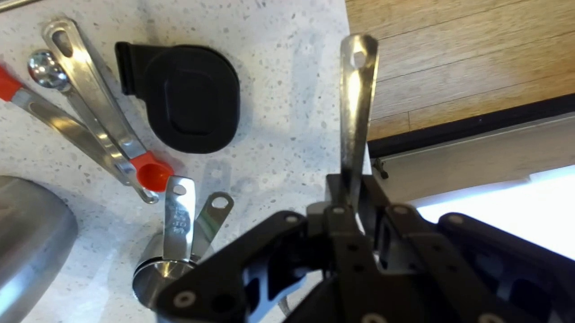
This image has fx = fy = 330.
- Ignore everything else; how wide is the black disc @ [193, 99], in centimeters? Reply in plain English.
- 5.8 cm
